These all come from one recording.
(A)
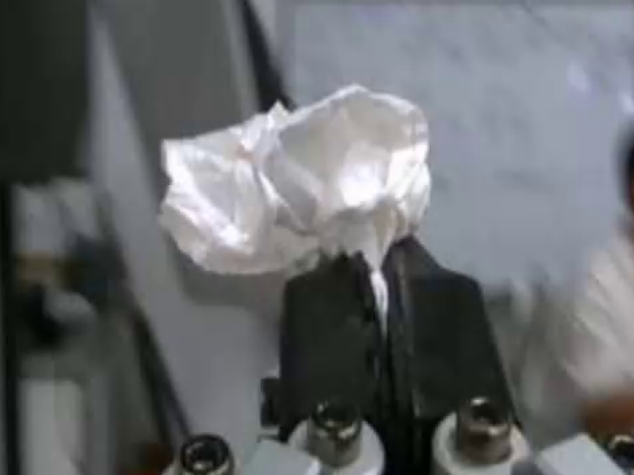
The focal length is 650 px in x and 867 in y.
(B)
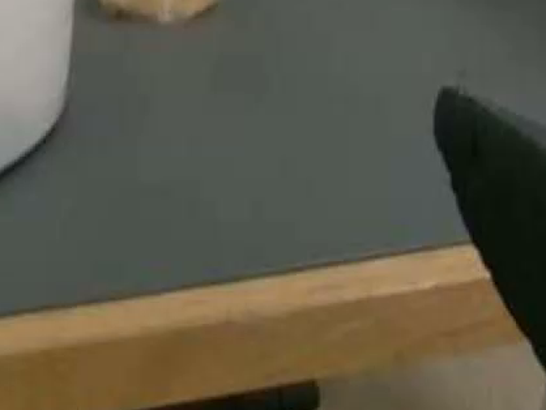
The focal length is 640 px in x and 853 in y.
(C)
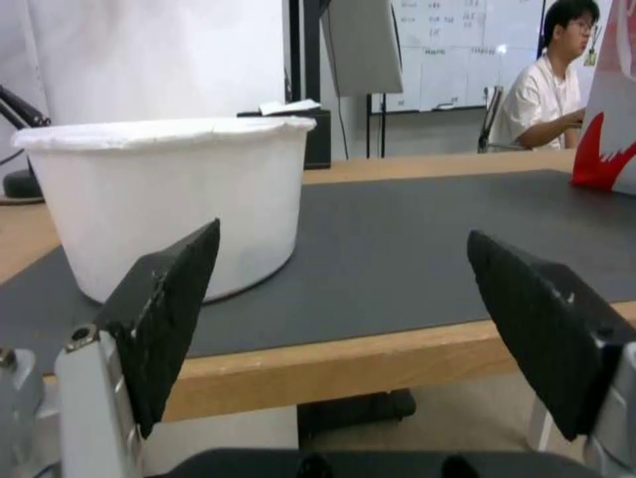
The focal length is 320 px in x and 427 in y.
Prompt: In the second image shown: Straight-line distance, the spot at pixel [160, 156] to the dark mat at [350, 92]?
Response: 12 centimetres

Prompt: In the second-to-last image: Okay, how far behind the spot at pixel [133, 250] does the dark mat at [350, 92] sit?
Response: 13 centimetres

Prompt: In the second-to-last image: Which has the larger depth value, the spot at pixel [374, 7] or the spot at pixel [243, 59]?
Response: the spot at pixel [374, 7]

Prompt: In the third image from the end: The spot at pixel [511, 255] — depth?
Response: 282 centimetres

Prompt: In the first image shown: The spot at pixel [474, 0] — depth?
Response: 275 centimetres

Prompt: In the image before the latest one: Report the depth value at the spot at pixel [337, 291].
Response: 24 centimetres

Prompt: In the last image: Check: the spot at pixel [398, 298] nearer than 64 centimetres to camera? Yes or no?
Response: yes

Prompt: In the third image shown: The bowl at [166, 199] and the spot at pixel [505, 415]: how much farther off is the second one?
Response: 100 centimetres

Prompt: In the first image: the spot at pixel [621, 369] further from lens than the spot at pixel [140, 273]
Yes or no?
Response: no

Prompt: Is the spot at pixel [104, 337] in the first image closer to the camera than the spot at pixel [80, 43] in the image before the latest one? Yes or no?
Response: no

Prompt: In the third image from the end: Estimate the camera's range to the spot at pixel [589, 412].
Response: 172 centimetres

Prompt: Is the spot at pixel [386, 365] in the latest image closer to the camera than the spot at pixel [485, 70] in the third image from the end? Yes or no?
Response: yes

